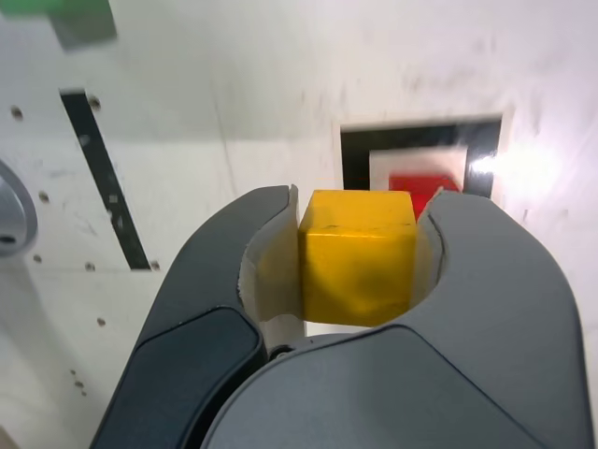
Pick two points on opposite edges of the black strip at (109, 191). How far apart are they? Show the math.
True size ~ 14.6 cm
Edges: (71, 92), (139, 268)
Size in pixels = sqrt((139 - 71)**2 + (268 - 92)**2) = 189 px
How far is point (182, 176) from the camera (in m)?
0.267
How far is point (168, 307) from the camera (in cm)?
7.6
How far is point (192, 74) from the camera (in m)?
0.232
